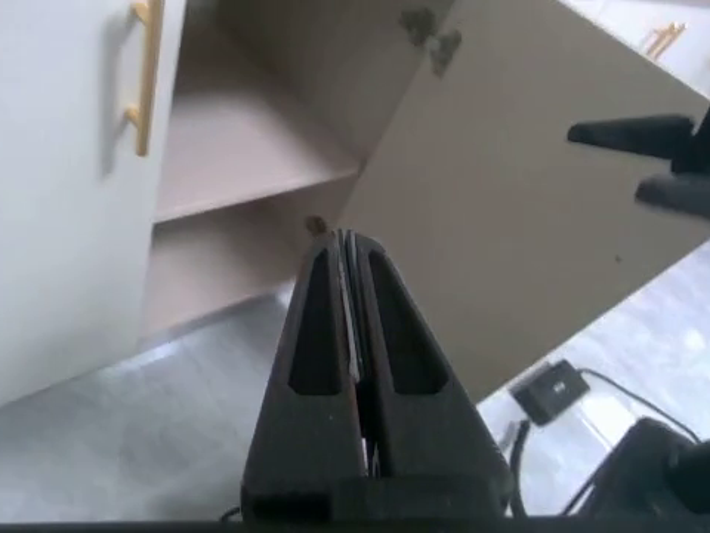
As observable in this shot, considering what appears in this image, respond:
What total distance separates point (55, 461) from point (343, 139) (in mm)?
665

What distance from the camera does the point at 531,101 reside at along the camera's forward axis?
19.96 inches

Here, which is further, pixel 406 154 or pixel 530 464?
pixel 530 464

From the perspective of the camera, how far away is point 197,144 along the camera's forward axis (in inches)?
24.48

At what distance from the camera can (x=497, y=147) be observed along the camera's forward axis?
54.6 cm

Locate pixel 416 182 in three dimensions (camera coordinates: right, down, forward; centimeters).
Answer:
(7.8, -10.9, 64.0)

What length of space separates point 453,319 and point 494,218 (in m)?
0.169

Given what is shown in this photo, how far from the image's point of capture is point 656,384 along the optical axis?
4.415ft

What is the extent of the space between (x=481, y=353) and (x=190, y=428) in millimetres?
527

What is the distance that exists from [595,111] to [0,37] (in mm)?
494

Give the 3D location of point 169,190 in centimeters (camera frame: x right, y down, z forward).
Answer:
(-21.9, -9.0, 55.1)

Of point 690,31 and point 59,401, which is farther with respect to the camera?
point 690,31

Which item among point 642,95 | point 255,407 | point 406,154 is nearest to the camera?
point 642,95

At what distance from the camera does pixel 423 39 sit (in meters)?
0.566

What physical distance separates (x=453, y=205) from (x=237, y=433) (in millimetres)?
583

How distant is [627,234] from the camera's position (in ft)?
1.672

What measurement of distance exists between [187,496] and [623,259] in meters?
0.726

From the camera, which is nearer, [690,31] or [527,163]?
[527,163]

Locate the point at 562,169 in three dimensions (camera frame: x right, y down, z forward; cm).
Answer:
(21.2, -10.0, 51.7)

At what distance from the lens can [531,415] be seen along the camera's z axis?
1.075 meters

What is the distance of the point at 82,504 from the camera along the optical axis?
693 mm

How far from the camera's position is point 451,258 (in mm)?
642

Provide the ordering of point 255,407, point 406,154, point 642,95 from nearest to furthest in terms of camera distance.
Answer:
1. point 642,95
2. point 406,154
3. point 255,407
